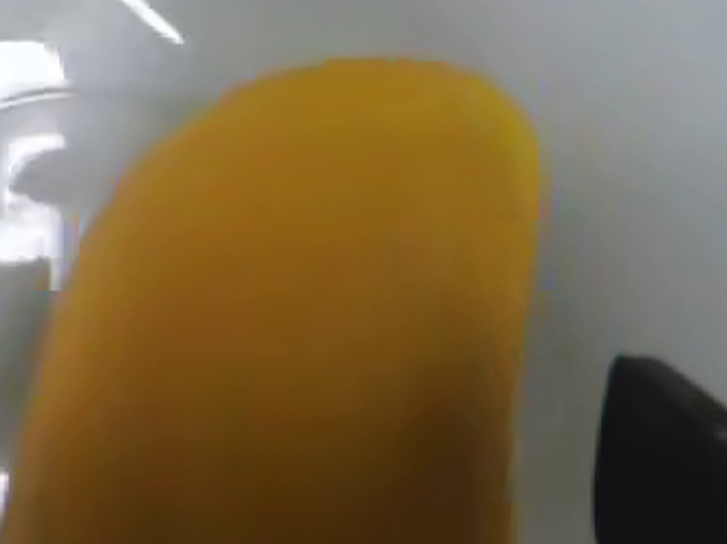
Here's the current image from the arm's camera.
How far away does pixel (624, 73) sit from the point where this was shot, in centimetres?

It's about 14.4 cm away.

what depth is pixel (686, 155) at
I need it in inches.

Looks like 5.6 in.

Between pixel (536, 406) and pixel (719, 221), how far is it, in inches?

Somewhere around 1.5 in.

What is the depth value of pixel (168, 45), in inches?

The depth is 6.6 in.

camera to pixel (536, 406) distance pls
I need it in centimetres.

Around 16.4 cm.

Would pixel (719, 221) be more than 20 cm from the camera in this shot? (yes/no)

No

